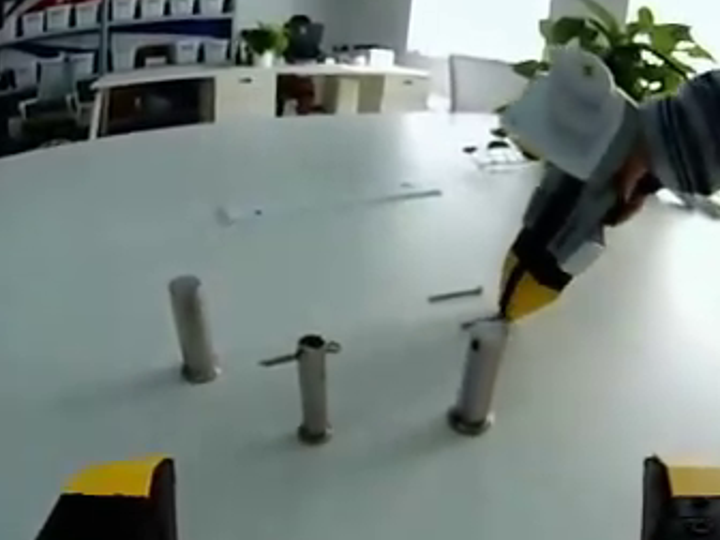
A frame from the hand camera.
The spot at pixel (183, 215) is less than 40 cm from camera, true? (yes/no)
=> no
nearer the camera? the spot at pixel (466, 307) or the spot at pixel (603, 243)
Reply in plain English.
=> The spot at pixel (603, 243) is in front.
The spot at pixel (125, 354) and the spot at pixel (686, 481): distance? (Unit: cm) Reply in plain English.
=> About 31.8 cm, straight-line.
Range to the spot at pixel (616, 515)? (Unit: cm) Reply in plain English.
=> 18.8 cm.
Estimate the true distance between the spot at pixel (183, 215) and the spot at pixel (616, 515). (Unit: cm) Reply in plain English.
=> Estimated: 50.4 cm.
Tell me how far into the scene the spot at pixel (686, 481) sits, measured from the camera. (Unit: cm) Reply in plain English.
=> The camera is 7.8 cm from the spot at pixel (686, 481).
